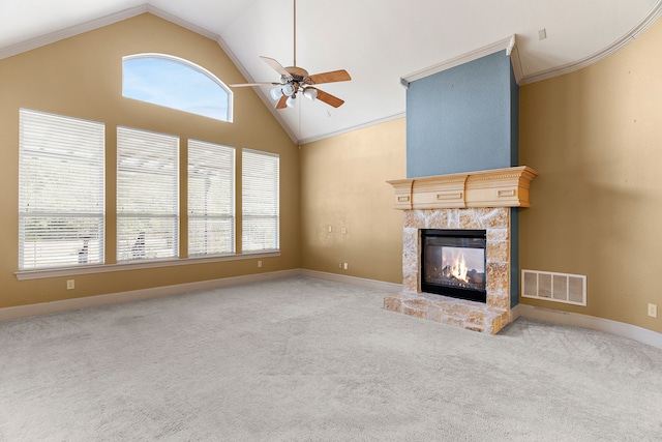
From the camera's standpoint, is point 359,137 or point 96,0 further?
point 359,137

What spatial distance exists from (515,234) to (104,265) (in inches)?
225

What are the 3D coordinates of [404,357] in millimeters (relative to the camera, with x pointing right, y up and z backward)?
(664, -1227, -2922)

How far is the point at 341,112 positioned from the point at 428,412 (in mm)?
5213

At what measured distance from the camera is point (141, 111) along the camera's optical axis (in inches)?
202

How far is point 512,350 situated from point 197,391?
278cm

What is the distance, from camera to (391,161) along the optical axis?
5.77 m

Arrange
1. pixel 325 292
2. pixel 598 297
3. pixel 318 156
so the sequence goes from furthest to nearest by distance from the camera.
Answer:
pixel 318 156 → pixel 325 292 → pixel 598 297

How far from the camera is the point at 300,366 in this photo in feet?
8.95

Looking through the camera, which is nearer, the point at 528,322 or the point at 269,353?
the point at 269,353

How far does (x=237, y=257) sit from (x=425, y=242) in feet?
11.8

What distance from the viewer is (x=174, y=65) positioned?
18.5ft

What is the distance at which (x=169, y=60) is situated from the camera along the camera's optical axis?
5594mm

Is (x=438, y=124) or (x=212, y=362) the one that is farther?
(x=438, y=124)

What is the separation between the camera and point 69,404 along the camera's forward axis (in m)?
2.18

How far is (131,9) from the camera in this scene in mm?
4984

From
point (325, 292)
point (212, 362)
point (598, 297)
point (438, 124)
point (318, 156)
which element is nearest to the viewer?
point (212, 362)

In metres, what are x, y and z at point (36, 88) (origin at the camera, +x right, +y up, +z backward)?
(-3.84, 1.73, -4.25)

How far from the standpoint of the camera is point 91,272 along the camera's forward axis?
4.66 meters

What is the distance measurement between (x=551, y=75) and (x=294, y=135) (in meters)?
4.84

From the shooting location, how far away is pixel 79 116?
15.0 ft

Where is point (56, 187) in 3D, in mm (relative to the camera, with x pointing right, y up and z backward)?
(-3717, 448, -4402)

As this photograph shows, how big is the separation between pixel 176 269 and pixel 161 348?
2621mm
